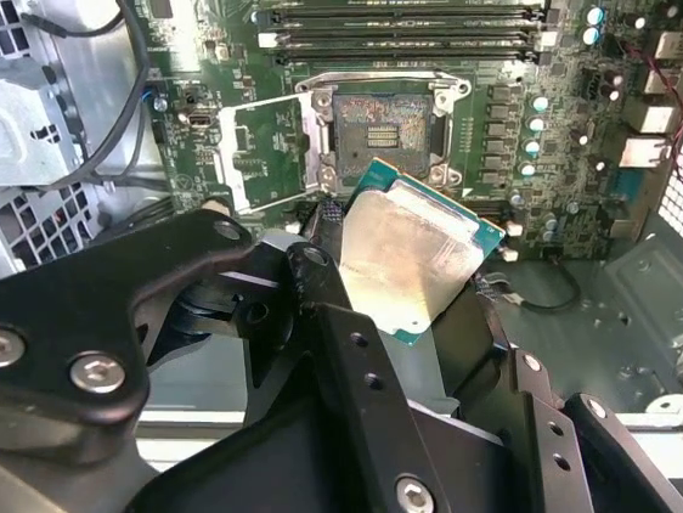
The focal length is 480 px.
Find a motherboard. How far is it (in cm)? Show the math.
Pixel: (515, 106)
Edge pixels: (153, 129), (672, 129)
Span in pixels = 672 - 153 = 519 px
Physical span ≈ 30.2 cm
Distance from the camera = focal length × physical span / span in pixels = 480 × 30.2 / 519 = 27.9 cm
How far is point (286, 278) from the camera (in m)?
0.108
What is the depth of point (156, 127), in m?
0.295
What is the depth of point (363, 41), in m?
0.266
